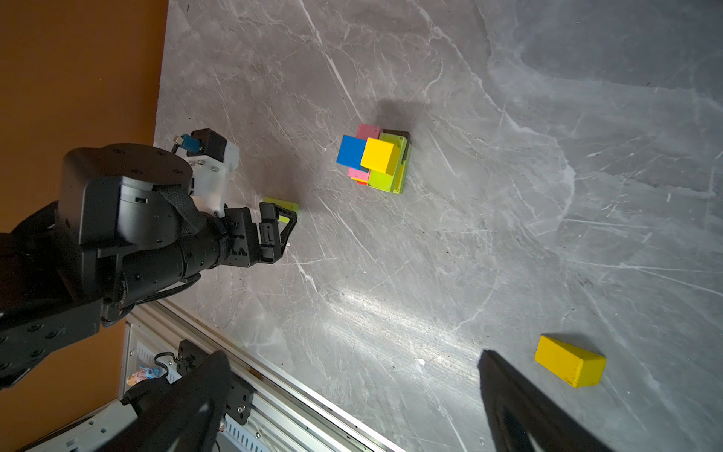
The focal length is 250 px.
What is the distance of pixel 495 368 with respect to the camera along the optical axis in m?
0.084

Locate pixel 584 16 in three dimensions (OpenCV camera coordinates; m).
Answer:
(0.229, -0.188, 0.251)

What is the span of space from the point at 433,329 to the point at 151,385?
0.442m

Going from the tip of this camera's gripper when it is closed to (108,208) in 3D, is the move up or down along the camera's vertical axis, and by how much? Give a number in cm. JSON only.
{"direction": "up", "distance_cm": 5.7}

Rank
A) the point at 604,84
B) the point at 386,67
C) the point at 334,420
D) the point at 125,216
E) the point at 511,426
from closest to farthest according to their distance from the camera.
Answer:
1. the point at 511,426
2. the point at 125,216
3. the point at 604,84
4. the point at 386,67
5. the point at 334,420

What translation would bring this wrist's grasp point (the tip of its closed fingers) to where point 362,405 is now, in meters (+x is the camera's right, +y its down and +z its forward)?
(0.014, 0.201, 0.270)

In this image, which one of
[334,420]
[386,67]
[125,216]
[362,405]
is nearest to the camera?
[125,216]

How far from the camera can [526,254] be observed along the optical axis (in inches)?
10.90

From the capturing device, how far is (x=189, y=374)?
3.12 inches

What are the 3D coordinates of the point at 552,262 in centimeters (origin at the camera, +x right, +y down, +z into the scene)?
(21.0, 4.3, 26.8)

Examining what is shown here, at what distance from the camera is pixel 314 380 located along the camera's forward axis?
39.7cm

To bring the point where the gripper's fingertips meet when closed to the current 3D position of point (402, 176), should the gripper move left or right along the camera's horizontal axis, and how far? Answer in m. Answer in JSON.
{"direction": "right", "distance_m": 0.062}

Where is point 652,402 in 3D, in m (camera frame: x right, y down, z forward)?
(0.283, 0.163, 0.240)

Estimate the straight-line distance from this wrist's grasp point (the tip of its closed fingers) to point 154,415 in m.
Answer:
0.058

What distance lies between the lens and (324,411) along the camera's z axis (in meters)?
0.395

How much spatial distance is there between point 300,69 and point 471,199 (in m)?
0.308

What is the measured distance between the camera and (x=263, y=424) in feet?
1.463

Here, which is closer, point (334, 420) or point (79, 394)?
point (334, 420)

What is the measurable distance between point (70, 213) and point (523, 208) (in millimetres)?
391

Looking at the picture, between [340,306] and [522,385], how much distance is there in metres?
0.317

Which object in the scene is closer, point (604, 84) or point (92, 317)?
point (92, 317)

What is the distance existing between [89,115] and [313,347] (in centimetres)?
58.0

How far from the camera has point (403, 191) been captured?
13.01 inches

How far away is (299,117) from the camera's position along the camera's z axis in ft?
1.289

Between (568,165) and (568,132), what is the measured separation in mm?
32

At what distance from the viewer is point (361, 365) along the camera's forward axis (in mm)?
363

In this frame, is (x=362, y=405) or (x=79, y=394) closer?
(x=362, y=405)
